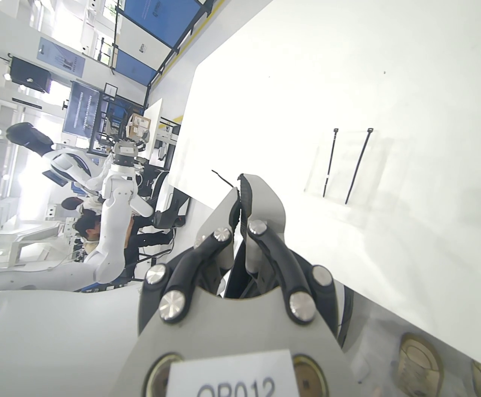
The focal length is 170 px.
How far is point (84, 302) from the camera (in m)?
0.36
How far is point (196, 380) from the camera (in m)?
0.04
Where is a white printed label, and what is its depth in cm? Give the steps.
Location: (266, 374)
Endpoints: (169, 373), (294, 373)
Apparent size = 294 - 169 = 125 px
Real size ≈ 3.2 cm
Depth = focal length · real size / apparent size = 170 · 3.2 / 125 = 4.4 cm
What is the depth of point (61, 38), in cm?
340.7
